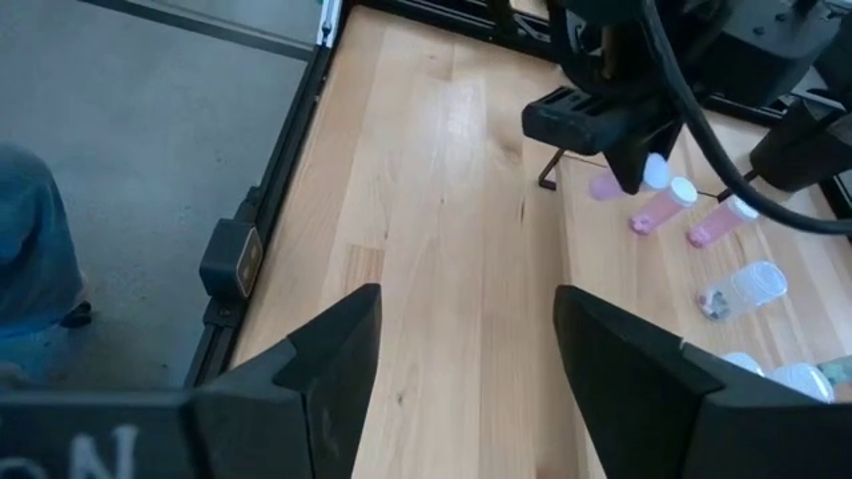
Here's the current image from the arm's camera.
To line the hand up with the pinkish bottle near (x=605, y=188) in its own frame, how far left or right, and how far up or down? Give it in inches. Move the gripper 5.8 in to the right and 1.3 in down.
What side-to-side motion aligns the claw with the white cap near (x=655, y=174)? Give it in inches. Should be 6.4 in to the right.
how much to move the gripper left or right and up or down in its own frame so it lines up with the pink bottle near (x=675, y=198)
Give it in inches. The in-plane displacement from the gripper axis to the pink bottle near (x=675, y=198) amounts to 8.4 in to the right and 1.7 in down.
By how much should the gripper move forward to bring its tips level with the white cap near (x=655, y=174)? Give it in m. That'd be 0.225 m.
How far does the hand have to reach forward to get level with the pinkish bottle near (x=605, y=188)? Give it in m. 0.271 m more.
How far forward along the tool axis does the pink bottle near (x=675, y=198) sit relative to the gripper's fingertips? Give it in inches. Still 10.9 in.
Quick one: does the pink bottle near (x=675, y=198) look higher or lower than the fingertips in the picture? The pink bottle near (x=675, y=198) is higher in the picture.
